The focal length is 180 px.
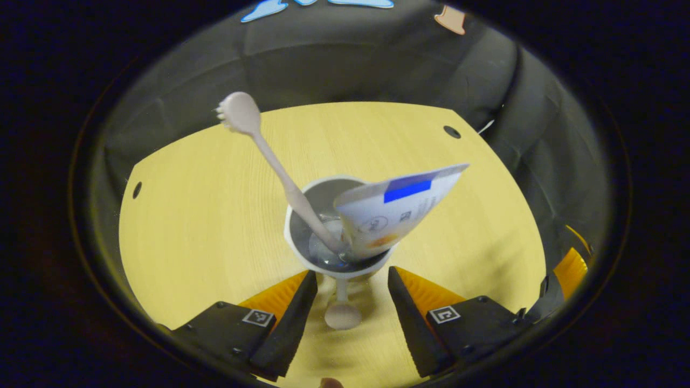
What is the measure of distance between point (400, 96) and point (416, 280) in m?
0.489

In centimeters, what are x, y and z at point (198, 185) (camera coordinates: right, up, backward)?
(-24.3, 2.5, -20.6)

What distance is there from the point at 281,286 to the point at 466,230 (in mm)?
291

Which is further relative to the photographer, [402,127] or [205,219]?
[402,127]

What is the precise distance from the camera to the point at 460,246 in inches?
8.95

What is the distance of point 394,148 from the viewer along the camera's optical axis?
0.914 ft

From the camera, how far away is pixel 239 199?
0.681 ft

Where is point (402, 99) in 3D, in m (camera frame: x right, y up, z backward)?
(0.161, 0.319, -0.397)

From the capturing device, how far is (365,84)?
0.331 meters

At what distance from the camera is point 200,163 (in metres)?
0.225

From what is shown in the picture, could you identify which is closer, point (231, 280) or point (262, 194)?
point (231, 280)

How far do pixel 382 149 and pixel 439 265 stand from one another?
0.228 m

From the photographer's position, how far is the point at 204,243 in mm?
169

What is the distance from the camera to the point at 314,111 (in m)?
0.309

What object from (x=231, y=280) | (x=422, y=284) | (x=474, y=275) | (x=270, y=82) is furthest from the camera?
(x=270, y=82)

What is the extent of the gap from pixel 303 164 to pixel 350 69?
0.904 feet

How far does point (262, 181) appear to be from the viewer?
0.225 meters
